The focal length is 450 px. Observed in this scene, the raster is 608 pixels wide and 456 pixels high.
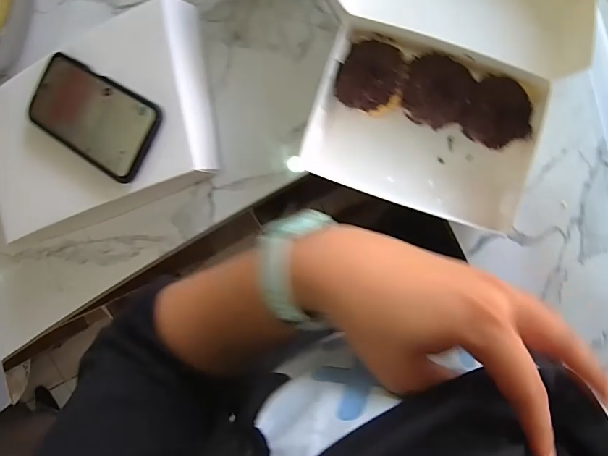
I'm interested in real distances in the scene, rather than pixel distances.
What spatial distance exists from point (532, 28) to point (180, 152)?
336 mm

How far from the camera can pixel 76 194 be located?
407 mm

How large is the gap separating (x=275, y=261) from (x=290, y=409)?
2.86 inches

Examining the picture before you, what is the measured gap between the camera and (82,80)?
0.39m

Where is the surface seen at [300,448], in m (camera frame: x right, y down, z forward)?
(-0.003, 0.097, 0.180)

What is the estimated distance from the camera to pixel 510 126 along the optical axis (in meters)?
0.36

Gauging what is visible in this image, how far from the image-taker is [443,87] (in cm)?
37.7

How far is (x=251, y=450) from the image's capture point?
193mm

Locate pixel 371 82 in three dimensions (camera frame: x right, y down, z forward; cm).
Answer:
(5.8, -13.0, 38.1)

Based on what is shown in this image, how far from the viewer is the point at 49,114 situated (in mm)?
402

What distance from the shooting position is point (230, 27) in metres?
0.44

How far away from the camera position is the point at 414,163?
1.288 feet

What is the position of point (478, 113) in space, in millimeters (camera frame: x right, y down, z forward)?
(151, -102, 362)

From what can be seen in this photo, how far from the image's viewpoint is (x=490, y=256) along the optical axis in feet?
1.37
